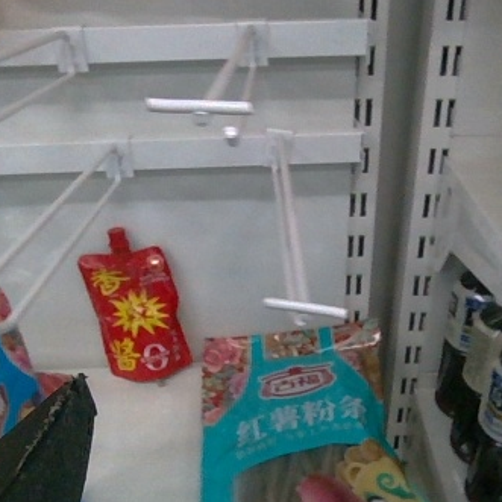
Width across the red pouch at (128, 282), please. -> ~0.090 metres
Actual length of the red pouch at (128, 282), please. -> ~0.172 metres
